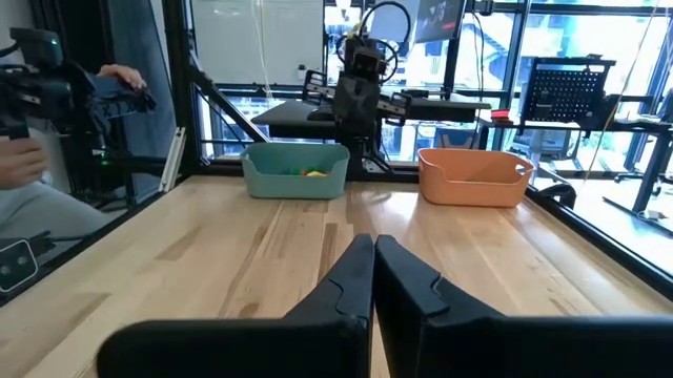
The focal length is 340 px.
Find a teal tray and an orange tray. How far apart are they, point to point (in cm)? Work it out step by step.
Teal tray: pixel (274, 161), depth ≈ 72.7 cm
Orange tray: pixel (473, 173), depth ≈ 74.0 cm
Gap in the image plane ≈ 42.7 cm
Depth gap = 74.0 - 72.7 = 1.3 cm
Total distance = √(gap in the image plane² + depth gap²) = √(42.7² + 1.3²) = 42.7 cm
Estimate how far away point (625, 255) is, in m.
0.457
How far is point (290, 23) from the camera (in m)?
2.985
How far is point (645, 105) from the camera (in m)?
3.458
